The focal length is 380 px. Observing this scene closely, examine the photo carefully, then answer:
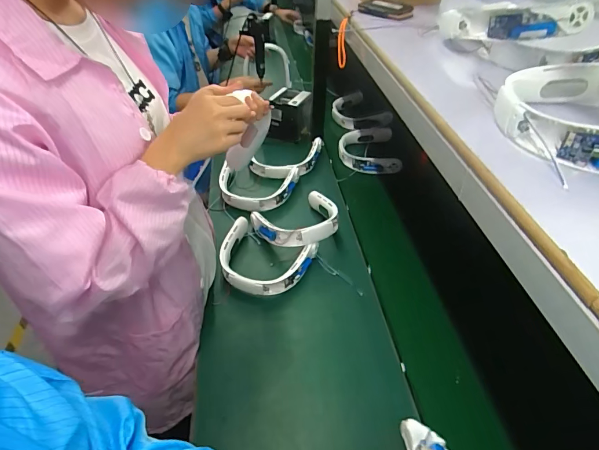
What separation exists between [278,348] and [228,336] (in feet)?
0.352

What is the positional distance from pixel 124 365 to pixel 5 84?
1.643 feet

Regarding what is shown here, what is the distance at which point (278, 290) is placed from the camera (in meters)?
0.858

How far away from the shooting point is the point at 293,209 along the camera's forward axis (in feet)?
3.568

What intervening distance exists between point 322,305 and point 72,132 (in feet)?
1.945

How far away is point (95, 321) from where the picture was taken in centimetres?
62.6

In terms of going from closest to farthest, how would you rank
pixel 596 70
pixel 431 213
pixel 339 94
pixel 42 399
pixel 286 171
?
1. pixel 42 399
2. pixel 596 70
3. pixel 431 213
4. pixel 286 171
5. pixel 339 94

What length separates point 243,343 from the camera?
2.543ft

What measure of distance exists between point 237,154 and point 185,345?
15.53 inches

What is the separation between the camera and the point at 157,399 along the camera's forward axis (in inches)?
28.61

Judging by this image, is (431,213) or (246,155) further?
(431,213)

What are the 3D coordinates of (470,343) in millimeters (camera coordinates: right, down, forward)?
(348, 240, 768)

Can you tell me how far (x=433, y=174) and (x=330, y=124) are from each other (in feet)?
1.445

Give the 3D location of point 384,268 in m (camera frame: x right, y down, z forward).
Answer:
(0.228, 0.116, 1.011)

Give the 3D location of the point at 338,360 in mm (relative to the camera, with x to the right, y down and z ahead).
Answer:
(77, 266, 742)

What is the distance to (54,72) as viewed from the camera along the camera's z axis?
0.402 metres

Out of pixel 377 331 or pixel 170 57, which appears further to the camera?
pixel 170 57

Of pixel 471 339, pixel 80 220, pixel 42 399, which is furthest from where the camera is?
pixel 471 339

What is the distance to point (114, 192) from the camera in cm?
46.1

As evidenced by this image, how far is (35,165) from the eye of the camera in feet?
1.269

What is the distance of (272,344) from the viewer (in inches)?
30.52

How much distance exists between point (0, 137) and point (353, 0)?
873 millimetres
